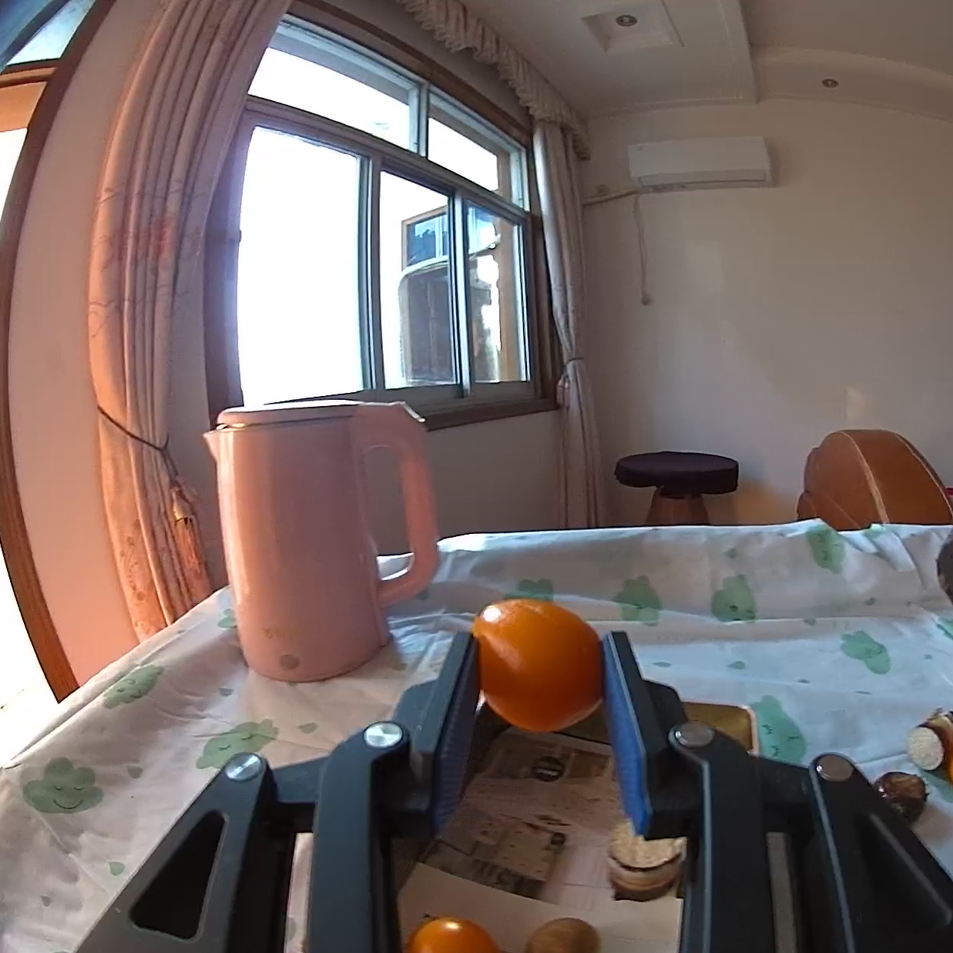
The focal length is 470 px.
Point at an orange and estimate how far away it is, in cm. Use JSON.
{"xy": [539, 665], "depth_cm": 11.0}
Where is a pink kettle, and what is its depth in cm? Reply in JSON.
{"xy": [314, 540], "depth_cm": 32.9}
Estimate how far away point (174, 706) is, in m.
0.263
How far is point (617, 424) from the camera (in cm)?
258.8
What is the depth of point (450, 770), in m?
0.077
